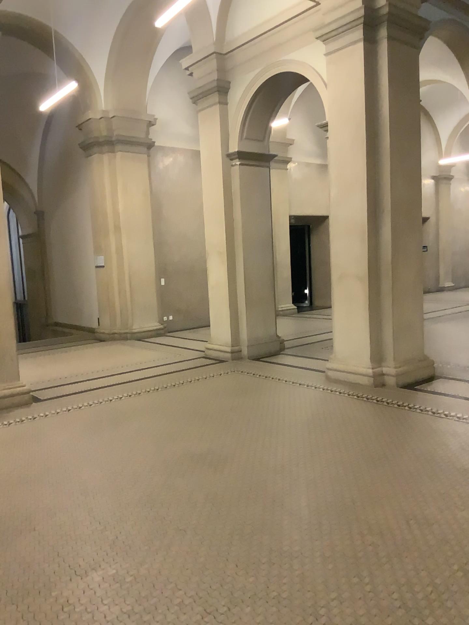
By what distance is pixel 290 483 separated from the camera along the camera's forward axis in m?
3.55

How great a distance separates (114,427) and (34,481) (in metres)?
1.14

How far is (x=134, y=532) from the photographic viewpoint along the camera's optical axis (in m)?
3.03

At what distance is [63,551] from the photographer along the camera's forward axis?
2867mm

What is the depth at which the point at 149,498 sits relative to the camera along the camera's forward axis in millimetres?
3449

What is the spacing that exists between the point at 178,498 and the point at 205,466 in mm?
518

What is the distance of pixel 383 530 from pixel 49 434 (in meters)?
3.17

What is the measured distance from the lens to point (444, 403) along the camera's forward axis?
16.4 feet

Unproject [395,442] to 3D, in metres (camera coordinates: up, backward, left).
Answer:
(-1.10, -4.20, -1.31)

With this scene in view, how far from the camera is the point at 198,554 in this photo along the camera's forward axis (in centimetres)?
277

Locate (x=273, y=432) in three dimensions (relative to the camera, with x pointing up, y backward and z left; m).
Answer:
(-1.12, -4.57, -0.35)

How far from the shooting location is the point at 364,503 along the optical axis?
321 centimetres

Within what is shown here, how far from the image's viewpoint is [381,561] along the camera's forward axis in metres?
2.61

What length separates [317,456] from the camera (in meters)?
3.99

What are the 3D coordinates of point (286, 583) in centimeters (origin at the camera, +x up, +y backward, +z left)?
(-134, -249, -25)
